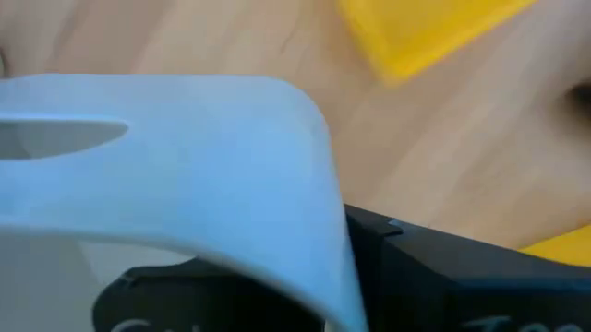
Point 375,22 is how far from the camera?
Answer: Maybe 0.204 meters.
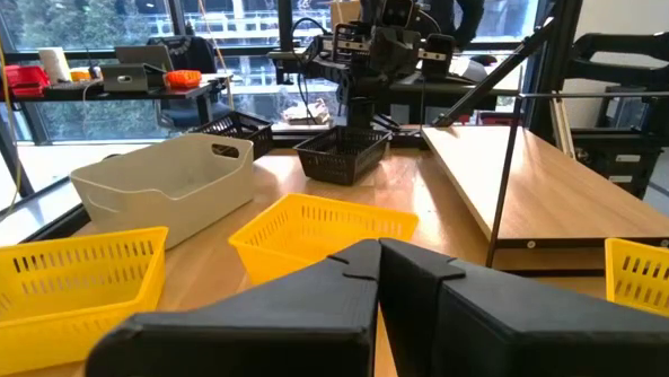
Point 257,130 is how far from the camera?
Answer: Maybe 0.776 meters.
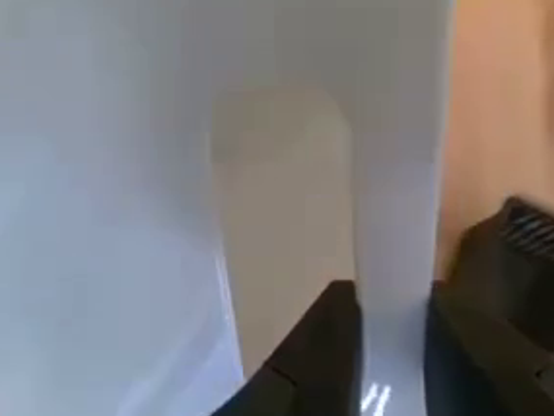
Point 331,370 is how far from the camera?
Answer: Maybe 0.070 meters.
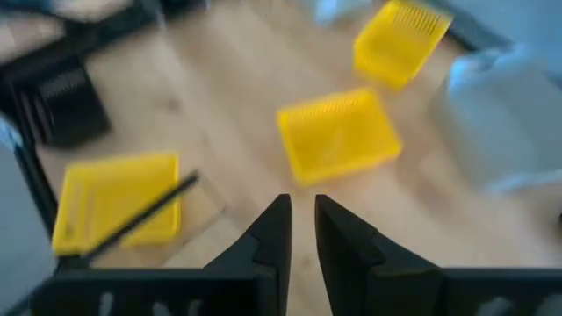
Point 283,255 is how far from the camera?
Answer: Maybe 0.063 meters.
